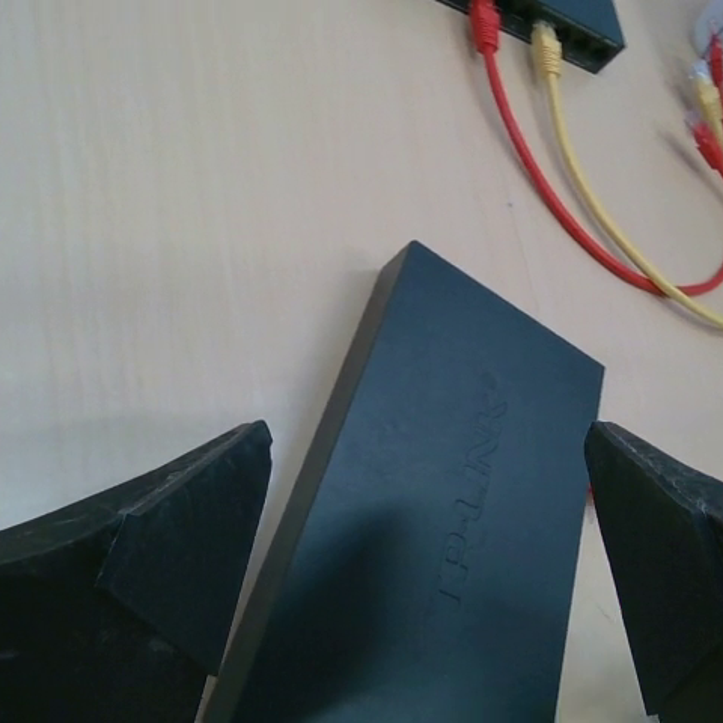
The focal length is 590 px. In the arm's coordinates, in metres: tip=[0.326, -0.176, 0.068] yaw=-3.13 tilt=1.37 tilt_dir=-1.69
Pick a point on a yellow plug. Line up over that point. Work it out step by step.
Yellow plug: at (707, 94)
Spot straight below the gripper: (371, 465)
Gap right in the picture ≈ 0.236 m
Gap up in the picture ≈ 0.299 m
Picture right, in the arm's axes = (cos(yaw), sin(yaw)) = (cos(-3.13), sin(-3.13)) = (-1.000, -0.012)
Picture up, in the arm's axes = (-sin(yaw), cos(yaw)) = (0.012, -1.000)
Move = gap right · picture right + gap up · picture up = 0.236 · (-1.000, -0.012) + 0.299 · (0.012, -1.000) = (-0.232, -0.302) m
New position = tip + move = (0.326, -0.176) + (-0.232, -0.302) = (0.094, -0.478) m
Length of the move = √((-0.232)² + (-0.302)²) = 0.381 m
Already lined up (within 0.02 m)? 0.381 ≥ 0.02, so no
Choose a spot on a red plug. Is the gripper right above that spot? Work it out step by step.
Red plug: at (488, 36)
Spot straight below the gripper: (371, 465)
Gap right in the picture ≈ 0.049 m
Gap up in the picture ≈ 0.224 m
Picture right, in the arm's axes = (cos(yaw), sin(yaw)) = (cos(-3.13), sin(-3.13)) = (-1.000, -0.012)
Picture up, in the arm's axes = (-sin(yaw), cos(yaw)) = (0.012, -1.000)
Move = gap right · picture right + gap up · picture up = 0.049 · (-1.000, -0.012) + 0.224 · (0.012, -1.000) = (-0.046, -0.225) m
New position = tip + move = (0.326, -0.176) + (-0.046, -0.225) = (0.280, -0.401) m
Length of the move = √((-0.046)² + (-0.225)²) = 0.230 m
Lined up (within 0.02 m)? 0.230 ≥ 0.02, so no
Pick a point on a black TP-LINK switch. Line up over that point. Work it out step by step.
Black TP-LINK switch: at (586, 23)
Spot straight below the gripper: (371, 465)
Gap right in the picture ≈ 0.109 m
Gap up in the picture ≈ 0.267 m
Picture right, in the arm's axes = (cos(yaw), sin(yaw)) = (cos(-3.13), sin(-3.13)) = (-1.000, -0.012)
Picture up, in the arm's axes = (-sin(yaw), cos(yaw)) = (0.012, -1.000)
Move = gap right · picture right + gap up · picture up = 0.109 · (-1.000, -0.012) + 0.267 · (0.012, -1.000) = (-0.106, -0.268) m
New position = tip + move = (0.326, -0.176) + (-0.106, -0.268) = (0.220, -0.444) m
Length of the move = √((-0.106)² + (-0.268)²) = 0.288 m
Already lined up (within 0.02 m)? 0.288 ≥ 0.02, so no
